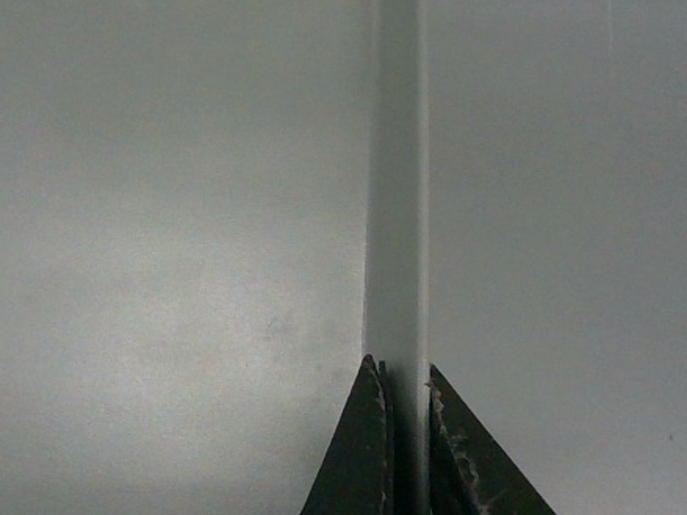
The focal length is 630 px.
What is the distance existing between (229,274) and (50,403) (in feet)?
0.12

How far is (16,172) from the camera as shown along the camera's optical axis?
118mm

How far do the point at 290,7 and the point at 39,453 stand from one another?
99mm

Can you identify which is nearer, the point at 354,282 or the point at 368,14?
the point at 354,282

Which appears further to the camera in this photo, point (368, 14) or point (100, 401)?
point (368, 14)

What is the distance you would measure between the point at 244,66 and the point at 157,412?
0.07 metres

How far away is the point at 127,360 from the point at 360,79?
0.231 feet

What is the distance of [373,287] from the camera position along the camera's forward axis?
0.11 metres

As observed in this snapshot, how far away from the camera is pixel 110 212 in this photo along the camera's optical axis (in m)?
0.12

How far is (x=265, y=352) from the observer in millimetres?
107

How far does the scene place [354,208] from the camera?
4.59 inches

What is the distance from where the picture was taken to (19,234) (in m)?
0.11

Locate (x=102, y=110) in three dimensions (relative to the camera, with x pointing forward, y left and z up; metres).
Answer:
(0.123, 0.048, 0.029)

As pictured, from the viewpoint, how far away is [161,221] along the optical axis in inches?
4.56

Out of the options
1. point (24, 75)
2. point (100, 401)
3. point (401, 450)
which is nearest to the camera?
point (401, 450)

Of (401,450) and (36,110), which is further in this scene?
(36,110)

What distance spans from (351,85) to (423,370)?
0.206 feet

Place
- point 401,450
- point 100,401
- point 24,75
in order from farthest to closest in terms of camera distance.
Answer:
point 24,75
point 100,401
point 401,450

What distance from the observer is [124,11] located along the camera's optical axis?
0.13m

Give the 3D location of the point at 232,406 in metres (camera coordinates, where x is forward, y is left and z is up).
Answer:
(0.104, 0.018, -0.025)

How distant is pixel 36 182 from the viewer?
11.7cm

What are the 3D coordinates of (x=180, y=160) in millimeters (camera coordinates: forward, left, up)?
(120, 31, 19)
